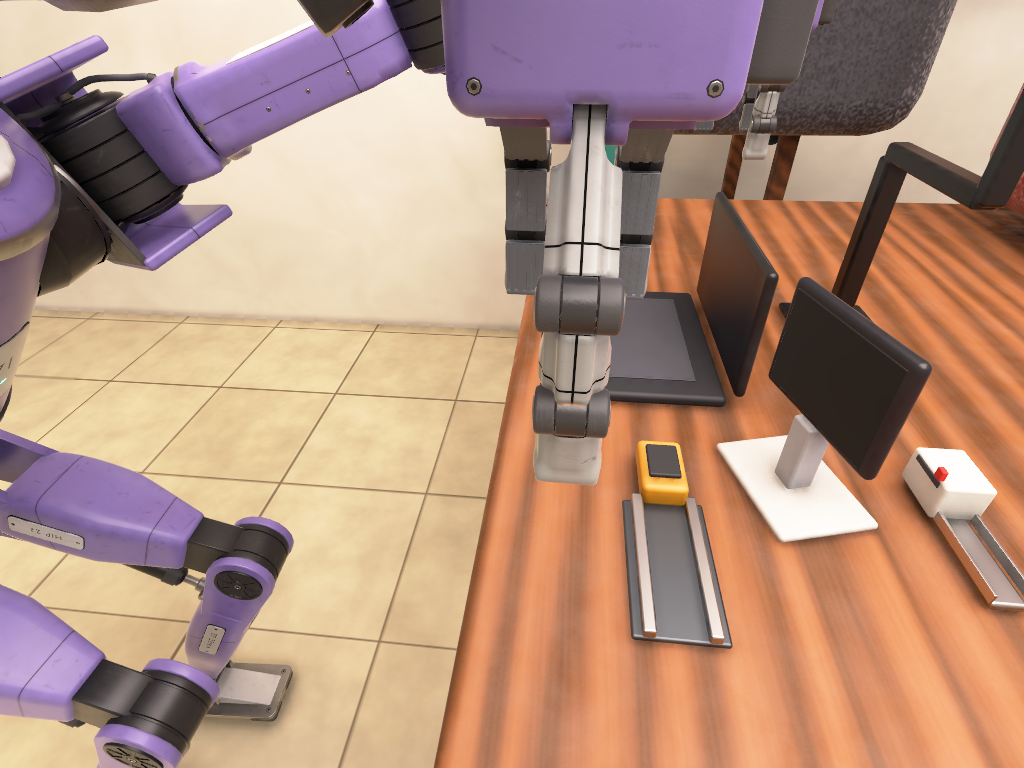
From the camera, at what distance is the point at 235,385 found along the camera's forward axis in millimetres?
1922

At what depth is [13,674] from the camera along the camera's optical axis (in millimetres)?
573

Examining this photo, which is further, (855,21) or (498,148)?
(498,148)

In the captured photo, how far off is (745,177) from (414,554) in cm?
153.9

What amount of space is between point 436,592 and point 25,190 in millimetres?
1062

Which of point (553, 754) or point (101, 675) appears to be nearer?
point (553, 754)

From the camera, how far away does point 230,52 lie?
1.724 meters

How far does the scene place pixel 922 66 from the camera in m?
1.027

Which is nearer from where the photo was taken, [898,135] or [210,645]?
[210,645]

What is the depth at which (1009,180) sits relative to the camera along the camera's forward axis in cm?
44.6

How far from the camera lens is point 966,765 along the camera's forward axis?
323 millimetres

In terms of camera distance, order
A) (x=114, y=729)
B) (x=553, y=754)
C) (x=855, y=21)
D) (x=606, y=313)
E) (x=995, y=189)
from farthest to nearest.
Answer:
(x=855, y=21) > (x=114, y=729) > (x=995, y=189) > (x=553, y=754) > (x=606, y=313)

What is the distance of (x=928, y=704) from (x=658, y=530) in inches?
7.84

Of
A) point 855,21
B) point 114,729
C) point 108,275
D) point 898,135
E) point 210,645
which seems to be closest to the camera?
point 114,729

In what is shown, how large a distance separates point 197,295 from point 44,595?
1.350 m

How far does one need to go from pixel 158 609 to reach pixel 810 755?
1354mm

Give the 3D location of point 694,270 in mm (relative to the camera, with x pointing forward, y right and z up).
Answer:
(890, 298, 185)

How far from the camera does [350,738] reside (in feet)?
3.306

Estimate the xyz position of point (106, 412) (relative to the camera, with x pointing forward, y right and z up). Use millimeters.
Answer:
(1808, -1344, -94)

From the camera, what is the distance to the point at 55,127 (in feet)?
1.616

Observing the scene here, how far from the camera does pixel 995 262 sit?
89.8cm

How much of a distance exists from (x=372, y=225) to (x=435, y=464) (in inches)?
38.02

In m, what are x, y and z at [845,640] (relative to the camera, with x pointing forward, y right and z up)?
(0.386, 0.236, -0.181)
